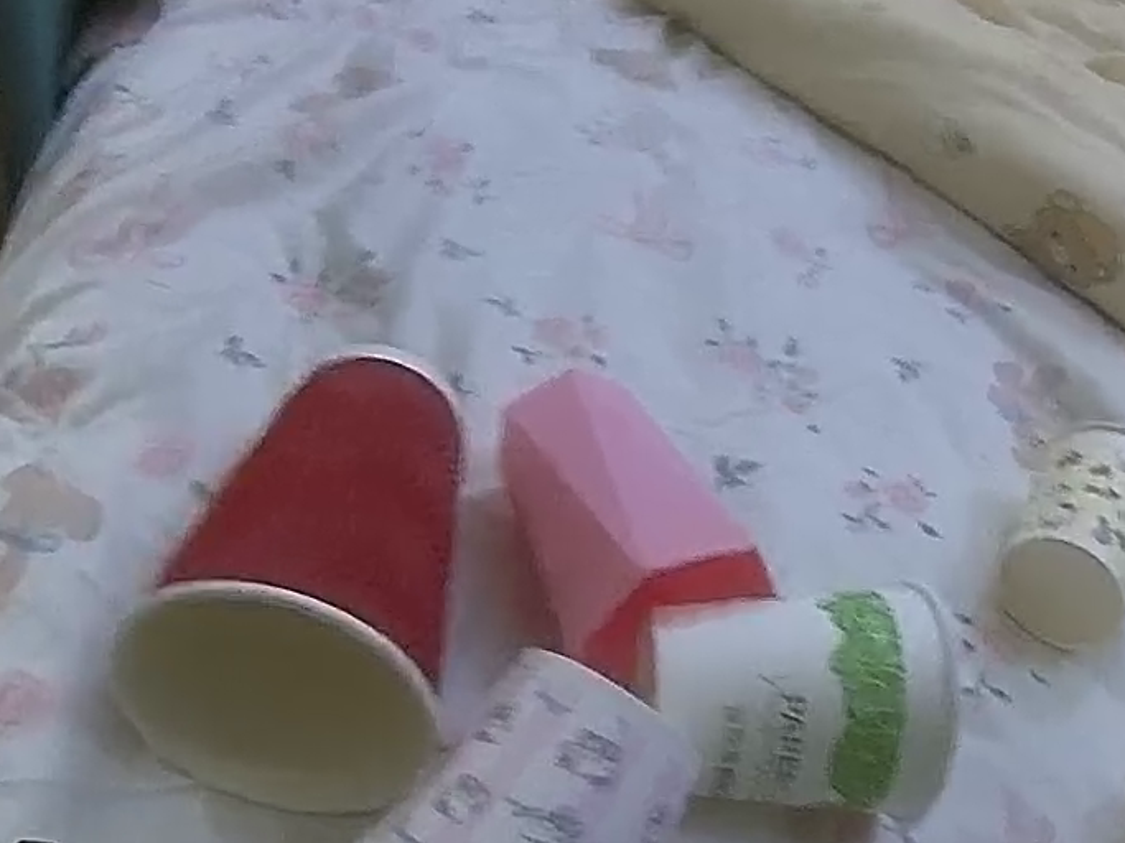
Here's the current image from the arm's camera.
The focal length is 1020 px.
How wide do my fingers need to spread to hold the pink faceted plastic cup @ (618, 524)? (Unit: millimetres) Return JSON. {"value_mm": 56}
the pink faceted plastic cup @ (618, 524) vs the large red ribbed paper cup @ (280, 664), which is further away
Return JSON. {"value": "pink faceted plastic cup"}
